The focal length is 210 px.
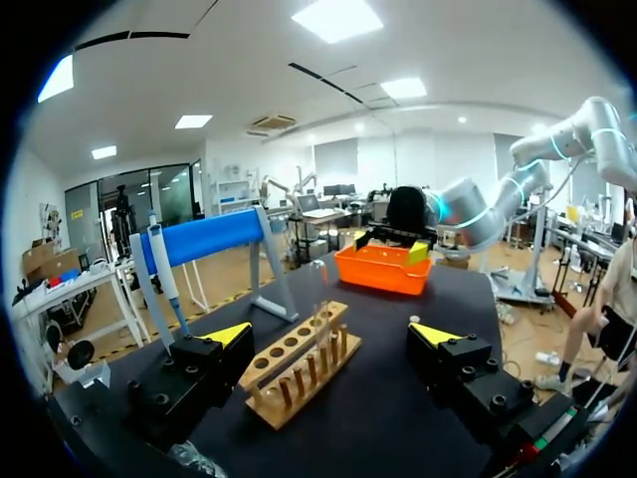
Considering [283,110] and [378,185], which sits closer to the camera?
[283,110]

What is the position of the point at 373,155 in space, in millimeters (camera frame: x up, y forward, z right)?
(2522, 5227, 1202)

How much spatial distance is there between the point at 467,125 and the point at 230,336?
206.33 inches

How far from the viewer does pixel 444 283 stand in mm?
605

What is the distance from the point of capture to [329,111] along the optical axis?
11.304 ft

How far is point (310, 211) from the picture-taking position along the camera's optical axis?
8.361 feet

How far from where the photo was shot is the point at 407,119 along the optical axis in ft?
11.744

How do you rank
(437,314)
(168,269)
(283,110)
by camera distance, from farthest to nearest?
(283,110), (437,314), (168,269)

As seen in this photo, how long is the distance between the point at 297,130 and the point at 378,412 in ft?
16.876

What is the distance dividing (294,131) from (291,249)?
2.989 metres

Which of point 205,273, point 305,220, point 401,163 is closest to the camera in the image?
point 305,220

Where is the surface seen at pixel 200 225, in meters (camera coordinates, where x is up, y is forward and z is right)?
(0.044, 0.338, -0.237)

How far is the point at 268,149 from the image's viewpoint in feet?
16.867

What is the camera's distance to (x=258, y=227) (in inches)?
17.46

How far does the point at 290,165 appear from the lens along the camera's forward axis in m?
5.790

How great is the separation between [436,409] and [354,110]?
4360 millimetres

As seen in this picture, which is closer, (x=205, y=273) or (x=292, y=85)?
(x=292, y=85)

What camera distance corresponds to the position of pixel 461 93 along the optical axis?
82.46 inches

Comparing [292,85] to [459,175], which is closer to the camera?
[292,85]

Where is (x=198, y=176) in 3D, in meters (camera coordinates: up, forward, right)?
(1.972, 4.703, -3.537)

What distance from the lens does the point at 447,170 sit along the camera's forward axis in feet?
13.815

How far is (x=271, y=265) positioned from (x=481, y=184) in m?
5.206

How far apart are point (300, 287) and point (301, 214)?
1884mm
